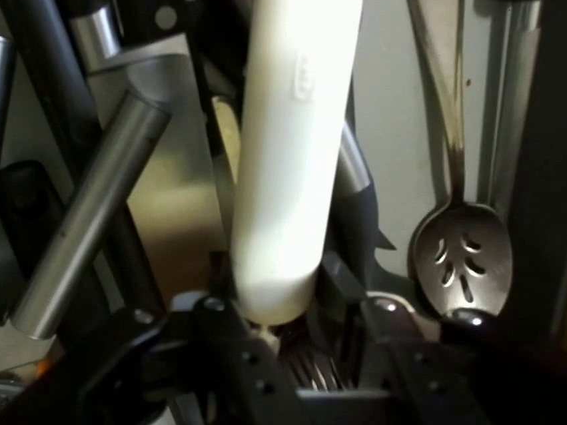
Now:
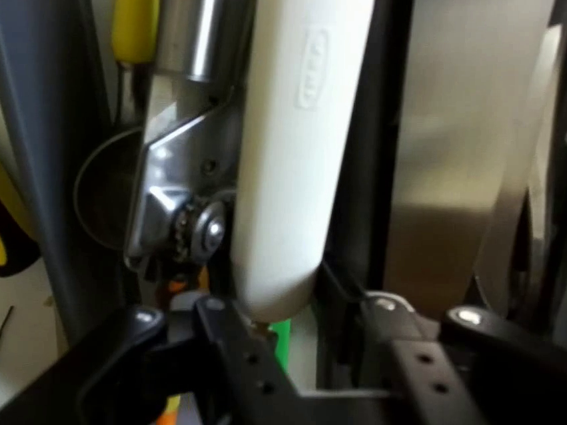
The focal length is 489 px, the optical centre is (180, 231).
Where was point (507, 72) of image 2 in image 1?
[199, 195]
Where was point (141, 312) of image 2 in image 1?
on the gripper
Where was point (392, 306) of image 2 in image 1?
on the gripper
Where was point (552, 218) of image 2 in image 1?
hidden
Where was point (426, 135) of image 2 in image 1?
[162, 244]
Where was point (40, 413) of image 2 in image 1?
on the gripper
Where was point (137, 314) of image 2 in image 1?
on the gripper
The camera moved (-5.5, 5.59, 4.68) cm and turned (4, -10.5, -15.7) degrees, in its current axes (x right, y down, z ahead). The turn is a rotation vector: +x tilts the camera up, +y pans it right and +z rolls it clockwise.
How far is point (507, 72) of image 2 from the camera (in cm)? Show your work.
Same point in image 1: (199, 195)
Lens distortion: small
Corrected for the turn = (199, 195) rotated by (-4, 10.5, 15.7) degrees = (294, 247)
Disparity in x = 294 - 507 = -213 px
Pixels from centre = 294 - 180 = 114 px
Depth = (focal length · move right - pixels from centre · move ahead) / disparity = (489 · (-5.5) - 114 · 4.68) / (-213) = (-2689.5 - 533.52) / (-213) = -3223.02 / (-213) = 15.1 cm
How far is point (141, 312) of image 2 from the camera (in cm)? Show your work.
Same point in image 1: it moves with the camera, so can't triangulate
Depth ≈ 11.9 cm
